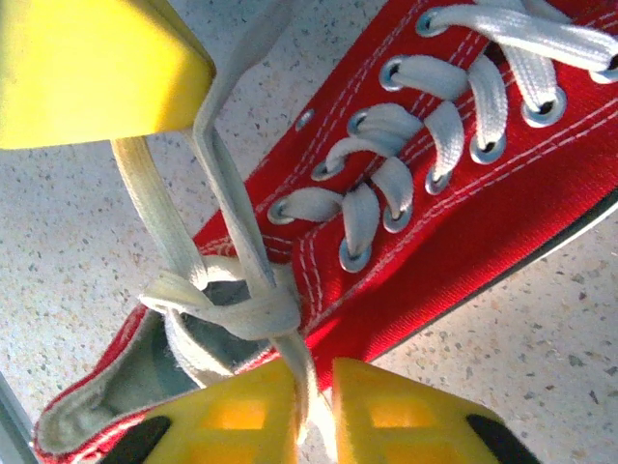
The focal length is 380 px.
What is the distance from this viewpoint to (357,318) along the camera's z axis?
0.361ft

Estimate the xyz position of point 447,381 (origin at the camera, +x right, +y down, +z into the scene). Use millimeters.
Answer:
(49, 52, 135)

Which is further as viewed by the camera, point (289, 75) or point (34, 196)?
point (34, 196)

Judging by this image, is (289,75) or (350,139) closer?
(350,139)

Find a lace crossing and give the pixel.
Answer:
[240, 311]

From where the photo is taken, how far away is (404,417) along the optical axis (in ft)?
0.235

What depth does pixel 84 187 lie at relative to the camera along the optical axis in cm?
20.4

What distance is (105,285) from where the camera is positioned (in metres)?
0.198

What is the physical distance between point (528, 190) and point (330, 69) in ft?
0.300

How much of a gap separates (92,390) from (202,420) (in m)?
0.069

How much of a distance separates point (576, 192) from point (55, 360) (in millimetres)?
256

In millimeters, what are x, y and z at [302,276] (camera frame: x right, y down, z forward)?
(-2, 9, 85)

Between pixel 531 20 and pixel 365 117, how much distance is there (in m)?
0.042

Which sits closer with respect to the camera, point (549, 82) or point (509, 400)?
point (549, 82)

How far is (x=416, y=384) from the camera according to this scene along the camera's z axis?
0.244ft

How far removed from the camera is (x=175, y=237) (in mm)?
85

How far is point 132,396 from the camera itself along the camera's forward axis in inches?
4.48

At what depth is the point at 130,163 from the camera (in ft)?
0.273
